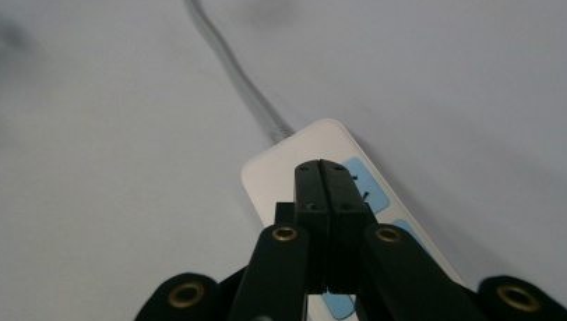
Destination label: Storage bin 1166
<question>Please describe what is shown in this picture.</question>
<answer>A black robotic gripper is positioned above a white power strip with blue sections and an attached cord, which lies on a plain pale surface.</answer>
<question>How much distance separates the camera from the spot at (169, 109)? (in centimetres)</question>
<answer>about 25 cm</answer>
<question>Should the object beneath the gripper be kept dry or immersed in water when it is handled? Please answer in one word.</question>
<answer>Dry</answer>
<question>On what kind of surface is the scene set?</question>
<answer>The scene is set on a plain, pale grey or white surface.</answer>
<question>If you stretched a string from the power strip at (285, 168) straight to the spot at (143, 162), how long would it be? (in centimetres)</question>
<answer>about 12 cm</answer>
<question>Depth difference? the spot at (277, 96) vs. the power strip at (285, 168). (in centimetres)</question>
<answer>about 6 cm</answer>
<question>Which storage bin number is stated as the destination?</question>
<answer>Storage bin 1166</answer>
